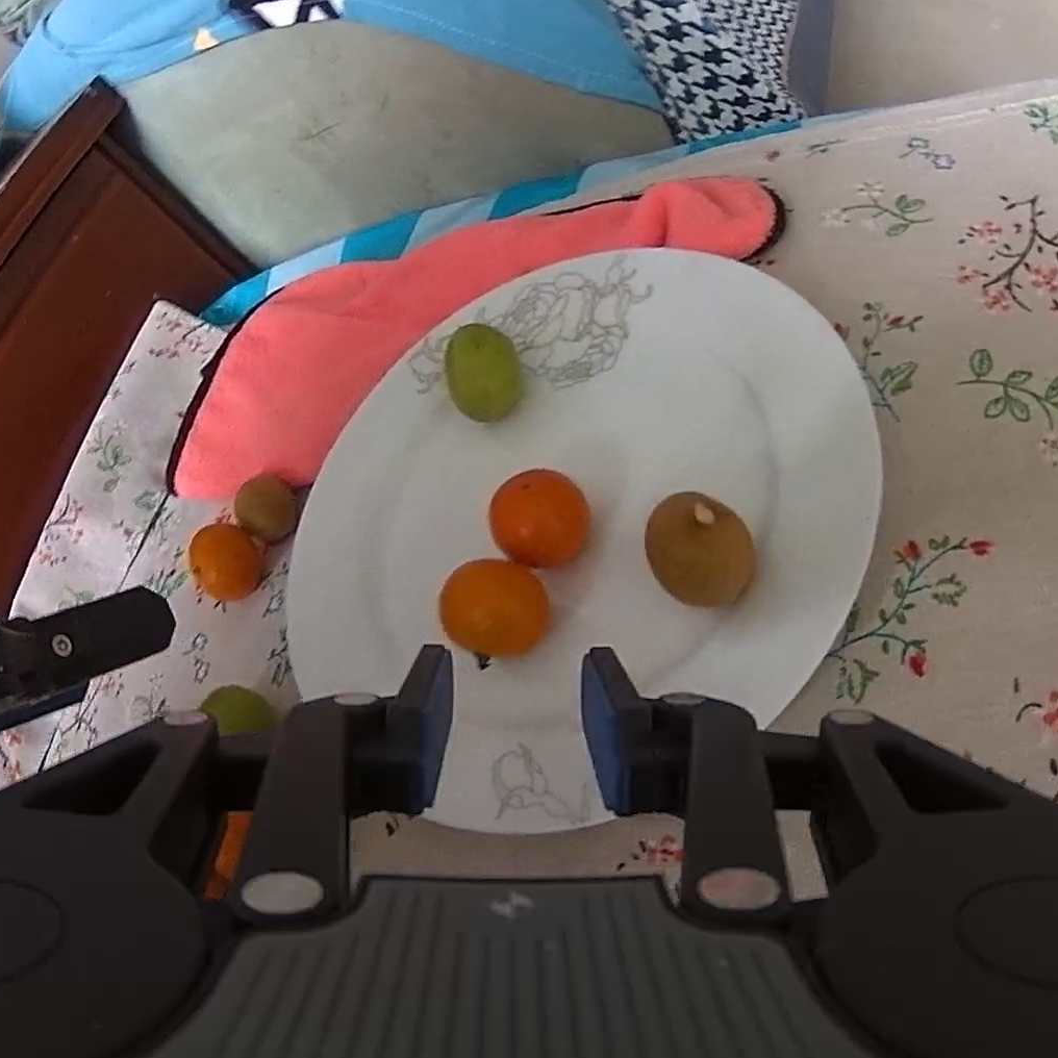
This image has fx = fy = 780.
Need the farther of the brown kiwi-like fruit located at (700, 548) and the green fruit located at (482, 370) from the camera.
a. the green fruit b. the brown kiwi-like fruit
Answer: a
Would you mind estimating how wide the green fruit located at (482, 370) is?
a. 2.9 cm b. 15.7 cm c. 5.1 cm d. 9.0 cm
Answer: a
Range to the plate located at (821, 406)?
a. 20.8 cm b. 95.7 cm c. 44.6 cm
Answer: a
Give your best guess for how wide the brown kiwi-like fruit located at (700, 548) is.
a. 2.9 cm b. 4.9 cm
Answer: a
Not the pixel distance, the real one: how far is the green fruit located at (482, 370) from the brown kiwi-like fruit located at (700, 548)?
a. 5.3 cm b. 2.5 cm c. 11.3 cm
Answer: c
